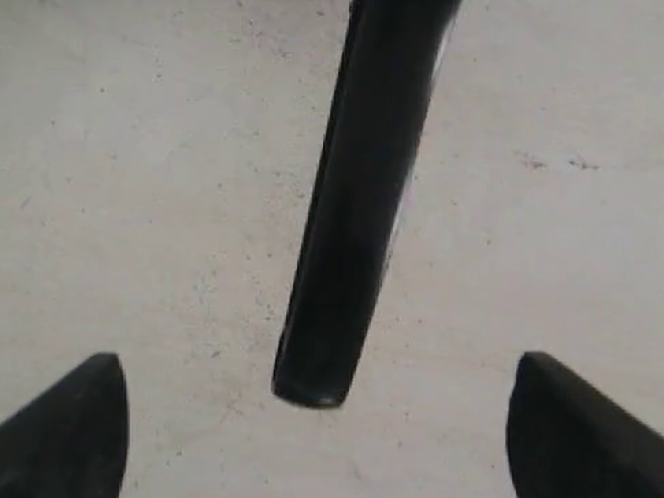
At what distance from the camera does pixel (40, 428) appear?
Options: 17.6 centimetres | 8.9 centimetres
8.9 centimetres
the depth at the cutter blade @ (370, 166)?
Options: 6.6 centimetres | 9.5 centimetres | 13.7 centimetres | 19.7 centimetres
9.5 centimetres
What's the camera depth reading for pixel (126, 178)?
Options: 79.4 centimetres | 20.9 centimetres | 154.7 centimetres | 40.8 centimetres
20.9 centimetres
I want to know how far the cutter blade @ (370, 166) is from pixel (325, 90).
Options: 37.9 centimetres | 6.7 centimetres | 11.9 centimetres | 21.3 centimetres
11.9 centimetres
what depth is pixel (616, 298) at
Options: 10.7 centimetres | 22.6 centimetres
22.6 centimetres
Check whether the distance from the camera to pixel (464, 226) exceeds 50 centimetres.
Options: No | Yes
No
